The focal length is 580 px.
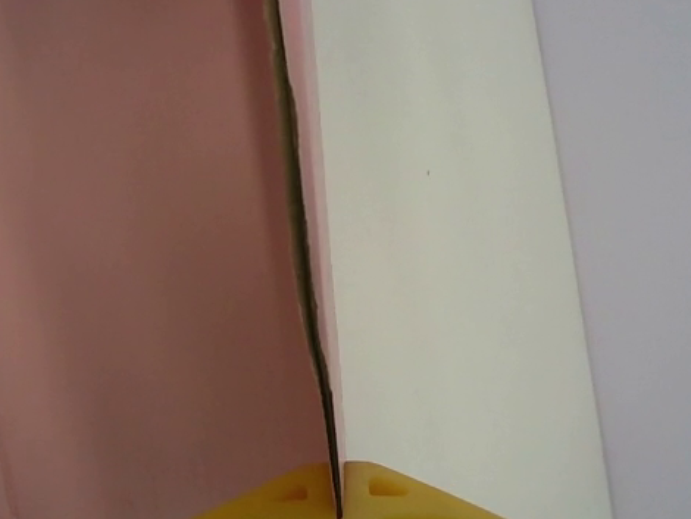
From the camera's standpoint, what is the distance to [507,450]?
1.315 ft

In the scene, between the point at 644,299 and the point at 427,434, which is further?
the point at 644,299

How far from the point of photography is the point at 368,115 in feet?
1.030

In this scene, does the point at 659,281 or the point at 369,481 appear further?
the point at 659,281

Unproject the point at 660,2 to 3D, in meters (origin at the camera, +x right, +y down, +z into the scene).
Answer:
(0.229, -0.186, 0.421)

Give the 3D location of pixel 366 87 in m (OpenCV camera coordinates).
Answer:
(0.012, -0.093, 0.315)

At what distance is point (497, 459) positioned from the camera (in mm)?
390

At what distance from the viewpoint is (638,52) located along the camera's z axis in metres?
0.437

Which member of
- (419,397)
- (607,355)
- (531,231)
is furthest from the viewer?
(607,355)

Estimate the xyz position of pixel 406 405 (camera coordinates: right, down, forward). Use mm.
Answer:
(34, 81, 319)

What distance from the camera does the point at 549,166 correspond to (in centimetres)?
48.5

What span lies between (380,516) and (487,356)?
33.2cm

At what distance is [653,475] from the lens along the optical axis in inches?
19.68

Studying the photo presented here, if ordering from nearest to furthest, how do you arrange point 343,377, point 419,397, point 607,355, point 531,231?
1. point 343,377
2. point 419,397
3. point 531,231
4. point 607,355

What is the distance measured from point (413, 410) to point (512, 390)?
0.120m

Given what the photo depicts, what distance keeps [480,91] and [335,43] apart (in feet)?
0.479

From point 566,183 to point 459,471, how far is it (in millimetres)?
272

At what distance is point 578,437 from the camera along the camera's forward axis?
49.4cm

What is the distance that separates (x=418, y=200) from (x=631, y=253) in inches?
9.17

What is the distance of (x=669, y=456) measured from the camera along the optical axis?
486 millimetres

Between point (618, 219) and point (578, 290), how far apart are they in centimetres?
7.3

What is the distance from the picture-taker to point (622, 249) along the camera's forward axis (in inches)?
18.79
